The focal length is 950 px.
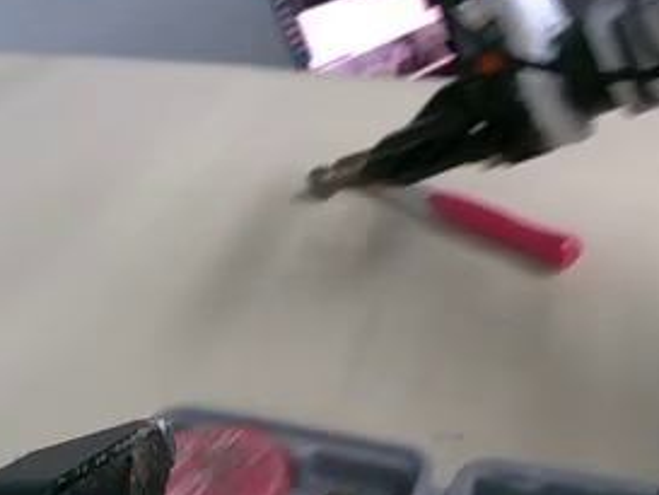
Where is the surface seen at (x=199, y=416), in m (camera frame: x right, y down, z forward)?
(-0.051, 0.068, 0.377)

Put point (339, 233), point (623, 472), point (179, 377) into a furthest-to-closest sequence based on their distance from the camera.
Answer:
point (339, 233)
point (179, 377)
point (623, 472)

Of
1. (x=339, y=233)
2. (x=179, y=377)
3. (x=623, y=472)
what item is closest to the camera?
(x=623, y=472)

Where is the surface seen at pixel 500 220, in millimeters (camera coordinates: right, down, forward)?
(94, -14, 513)

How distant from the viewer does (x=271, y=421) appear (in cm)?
36.9

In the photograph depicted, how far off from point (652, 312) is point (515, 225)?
0.295 ft

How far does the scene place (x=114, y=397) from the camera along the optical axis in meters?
0.418

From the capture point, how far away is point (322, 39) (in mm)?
1054

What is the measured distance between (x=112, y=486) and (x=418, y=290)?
0.403 m

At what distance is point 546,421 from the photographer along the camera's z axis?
387 millimetres

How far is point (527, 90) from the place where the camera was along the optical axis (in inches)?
17.65

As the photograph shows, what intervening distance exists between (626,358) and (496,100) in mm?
138

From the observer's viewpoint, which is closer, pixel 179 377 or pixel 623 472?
pixel 623 472

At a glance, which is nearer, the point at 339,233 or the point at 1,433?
the point at 1,433

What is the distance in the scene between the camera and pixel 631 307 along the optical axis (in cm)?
45.9

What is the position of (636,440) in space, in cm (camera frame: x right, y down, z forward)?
(12.6, 7.9, 37.2)

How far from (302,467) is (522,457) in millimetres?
88

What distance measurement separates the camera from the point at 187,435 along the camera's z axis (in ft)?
1.195

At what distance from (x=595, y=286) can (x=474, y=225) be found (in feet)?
0.257

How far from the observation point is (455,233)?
53.4cm

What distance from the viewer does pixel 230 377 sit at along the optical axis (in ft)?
1.397

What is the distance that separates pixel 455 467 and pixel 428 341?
8.9cm
